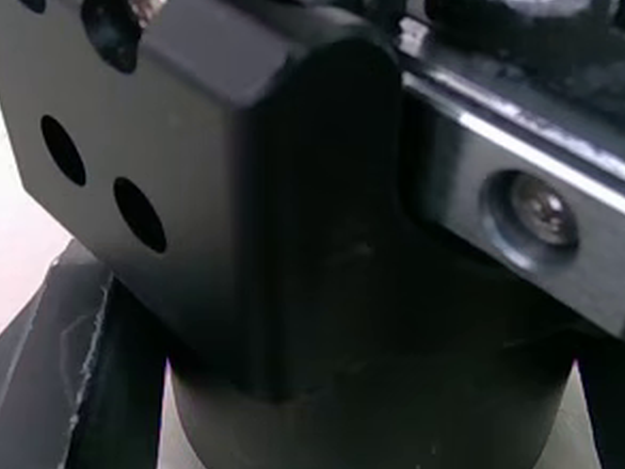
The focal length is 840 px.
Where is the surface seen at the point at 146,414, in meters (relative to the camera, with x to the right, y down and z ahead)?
(-0.015, 0.016, 0.074)

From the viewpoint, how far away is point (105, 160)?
59mm

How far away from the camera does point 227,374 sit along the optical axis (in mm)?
62

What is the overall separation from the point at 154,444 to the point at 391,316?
29 mm

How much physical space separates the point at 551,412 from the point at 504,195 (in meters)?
0.04

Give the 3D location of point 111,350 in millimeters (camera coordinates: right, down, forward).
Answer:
(-16, 9, 65)

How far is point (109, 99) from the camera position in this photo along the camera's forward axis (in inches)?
2.18

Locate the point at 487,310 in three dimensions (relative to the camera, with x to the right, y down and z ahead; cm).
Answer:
(1.3, 0.6, 6.5)

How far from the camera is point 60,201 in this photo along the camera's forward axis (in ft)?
0.23

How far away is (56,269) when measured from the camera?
2.86 inches

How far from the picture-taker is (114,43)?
0.180 ft

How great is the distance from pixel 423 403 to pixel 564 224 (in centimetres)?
2.8

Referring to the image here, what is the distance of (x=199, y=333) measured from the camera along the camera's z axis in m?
0.06

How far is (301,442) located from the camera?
0.08m

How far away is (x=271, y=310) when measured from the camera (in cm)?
5.5
